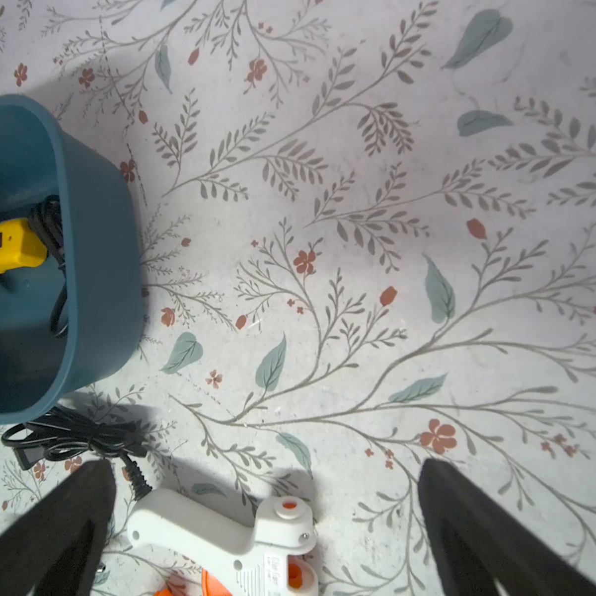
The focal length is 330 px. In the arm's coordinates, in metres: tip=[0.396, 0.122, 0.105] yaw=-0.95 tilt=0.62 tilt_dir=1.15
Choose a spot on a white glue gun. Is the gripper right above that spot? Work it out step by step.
White glue gun: pixel (245, 557)
Spot straight below the gripper: (326, 400)
Gap right in the picture ≈ -0.039 m
Gap up in the picture ≈ -0.074 m
Picture right, in the arm's axes = (cos(yaw), sin(yaw)) = (cos(-0.95), sin(-0.95)) = (0.582, -0.813)
Picture up, in the arm's axes = (-sin(yaw), cos(yaw)) = (0.813, 0.582)
Move = gap right × picture right + gap up × picture up = -0.039 × (0.582, -0.813) + (-0.074) × (0.813, 0.582) = (-0.083, -0.011) m
Goal = tip + move = (0.396, 0.122) + (-0.083, -0.011) = (0.313, 0.111) m
Length of the move = √((-0.083)² + (-0.011)²) = 0.084 m
Lined up (within 0.02 m)? 0.084 ≥ 0.02, so no
